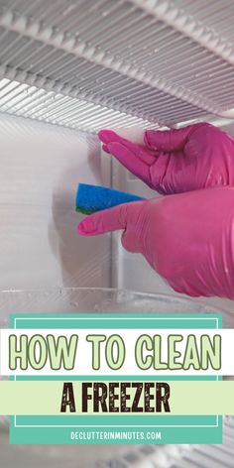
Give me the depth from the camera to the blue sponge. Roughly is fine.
711 millimetres

